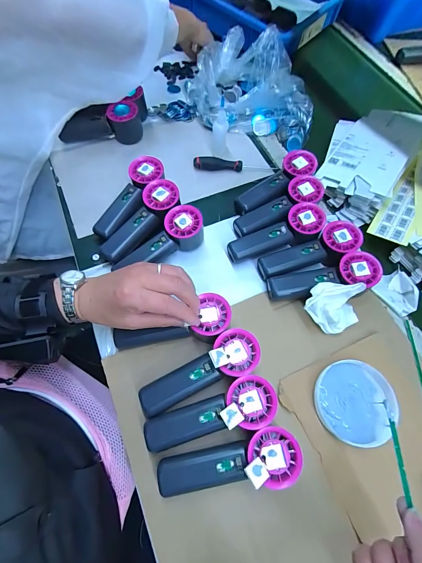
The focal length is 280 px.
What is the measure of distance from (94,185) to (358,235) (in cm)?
46.4

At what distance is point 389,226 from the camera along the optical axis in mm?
458

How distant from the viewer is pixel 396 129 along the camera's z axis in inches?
21.53

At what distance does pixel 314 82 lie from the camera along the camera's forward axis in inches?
27.70

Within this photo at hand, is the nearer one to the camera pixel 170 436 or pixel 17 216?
pixel 170 436

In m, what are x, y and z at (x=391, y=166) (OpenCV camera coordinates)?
(0.321, -0.204, 0.494)

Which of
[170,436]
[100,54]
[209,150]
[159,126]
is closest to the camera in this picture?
[170,436]

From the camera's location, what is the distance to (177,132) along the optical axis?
572 mm

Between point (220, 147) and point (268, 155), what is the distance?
100 mm

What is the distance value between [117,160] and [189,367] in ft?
1.342

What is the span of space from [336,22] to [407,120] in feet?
1.539

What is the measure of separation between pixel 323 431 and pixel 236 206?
362 millimetres

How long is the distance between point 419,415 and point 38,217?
78.0 cm

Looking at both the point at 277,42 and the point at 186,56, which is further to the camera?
the point at 186,56

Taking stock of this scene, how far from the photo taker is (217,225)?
1.592 ft

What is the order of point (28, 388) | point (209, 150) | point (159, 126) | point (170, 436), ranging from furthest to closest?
1. point (159, 126)
2. point (209, 150)
3. point (28, 388)
4. point (170, 436)

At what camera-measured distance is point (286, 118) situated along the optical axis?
0.566 metres

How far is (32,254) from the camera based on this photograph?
2.155 ft

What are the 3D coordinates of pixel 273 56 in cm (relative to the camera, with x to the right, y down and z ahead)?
(12.7, -45.8, 56.5)

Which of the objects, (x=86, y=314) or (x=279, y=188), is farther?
(x=279, y=188)

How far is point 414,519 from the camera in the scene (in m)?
0.237

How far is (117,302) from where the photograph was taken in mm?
305

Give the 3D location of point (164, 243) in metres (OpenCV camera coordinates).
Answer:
(-0.070, -0.056, 0.417)
